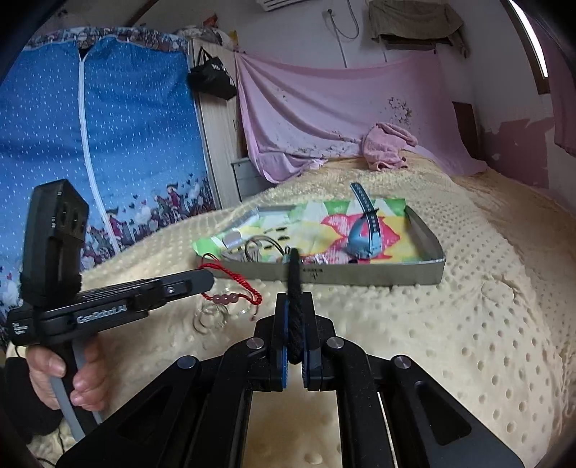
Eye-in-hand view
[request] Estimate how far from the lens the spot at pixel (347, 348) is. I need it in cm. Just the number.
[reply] 7.2
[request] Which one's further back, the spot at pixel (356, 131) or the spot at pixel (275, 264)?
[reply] spot at pixel (356, 131)
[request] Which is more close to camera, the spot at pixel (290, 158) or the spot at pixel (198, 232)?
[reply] spot at pixel (198, 232)
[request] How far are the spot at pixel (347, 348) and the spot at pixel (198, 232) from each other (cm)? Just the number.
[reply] 44.9
